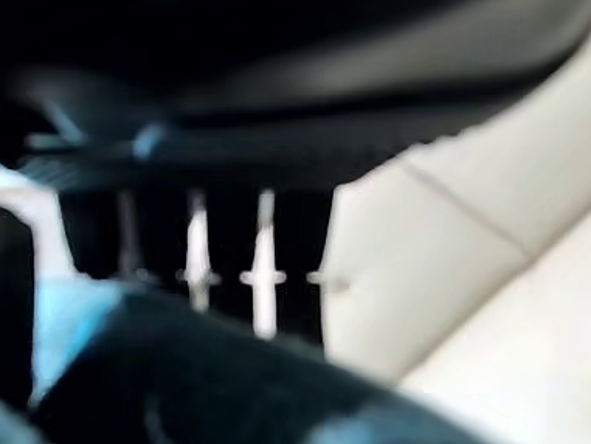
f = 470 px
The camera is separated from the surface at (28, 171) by 8.1 centimeters.
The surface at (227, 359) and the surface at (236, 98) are 4.2 centimeters apart.
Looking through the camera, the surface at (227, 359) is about 7.7 centimeters away.
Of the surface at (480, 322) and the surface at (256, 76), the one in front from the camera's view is the surface at (256, 76).
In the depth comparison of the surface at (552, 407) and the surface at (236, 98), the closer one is the surface at (236, 98).
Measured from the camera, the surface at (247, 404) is 7.1 centimeters away.
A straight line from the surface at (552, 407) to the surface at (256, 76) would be 54.0 centimeters long.
